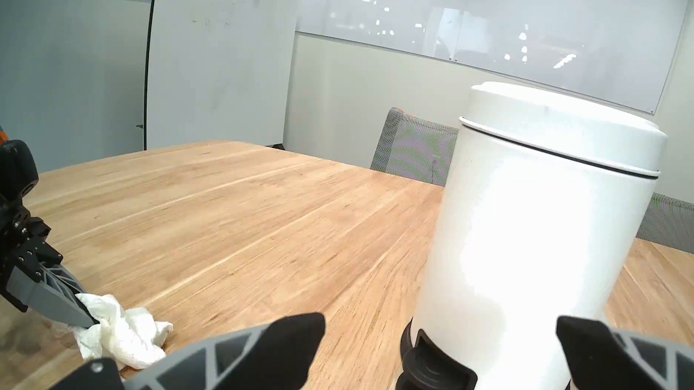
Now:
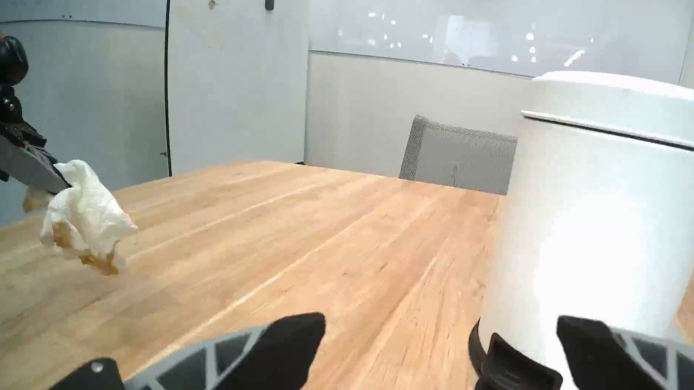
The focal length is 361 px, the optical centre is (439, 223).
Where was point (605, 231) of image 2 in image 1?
[519, 240]
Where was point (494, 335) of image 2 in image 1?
[420, 331]
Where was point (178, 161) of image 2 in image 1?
[153, 134]
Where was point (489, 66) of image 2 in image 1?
[476, 63]
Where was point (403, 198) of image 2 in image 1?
[369, 190]
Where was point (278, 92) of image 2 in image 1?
[261, 71]
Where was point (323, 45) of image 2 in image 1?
[311, 27]
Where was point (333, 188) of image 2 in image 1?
[299, 174]
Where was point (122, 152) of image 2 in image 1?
[99, 122]
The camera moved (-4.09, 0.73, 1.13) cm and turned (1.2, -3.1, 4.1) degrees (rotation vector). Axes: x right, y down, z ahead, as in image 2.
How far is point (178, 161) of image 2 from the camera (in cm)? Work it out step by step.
In image 1: (153, 134)
Lens distortion: too large to triangulate
Depth by eye ≈ 184.9 cm
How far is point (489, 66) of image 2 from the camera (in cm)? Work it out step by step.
In image 1: (476, 63)
Lens distortion: small
Without the rotation = (476, 63) rotated by (-1.2, 3.1, -4.1) degrees = (484, 68)
Shift in x = 484 − 489 = -5 px, too small to triangulate
Depth by eye ≈ 256.6 cm
